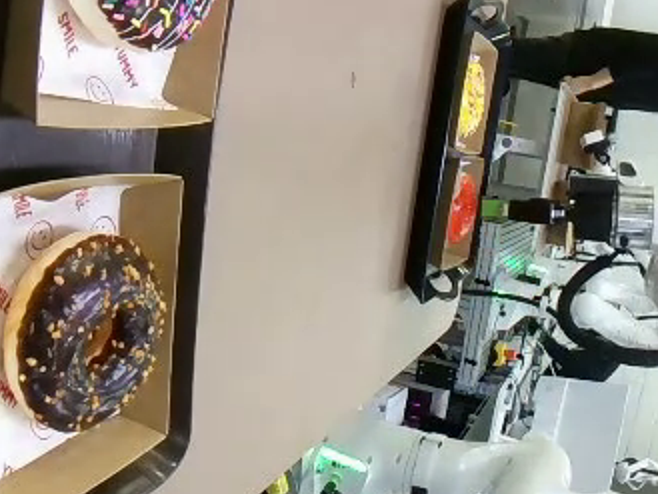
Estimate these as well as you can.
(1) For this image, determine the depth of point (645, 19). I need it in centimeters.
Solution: 399.9
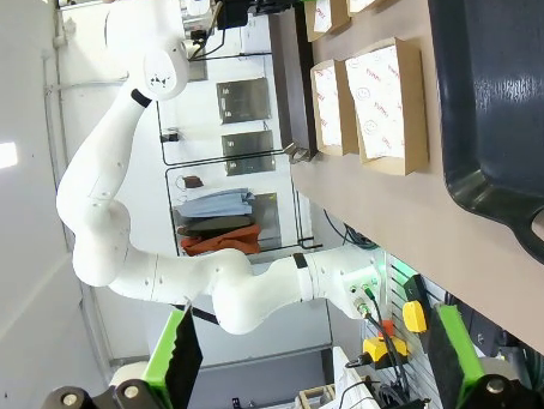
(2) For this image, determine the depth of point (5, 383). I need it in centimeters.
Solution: 238.7
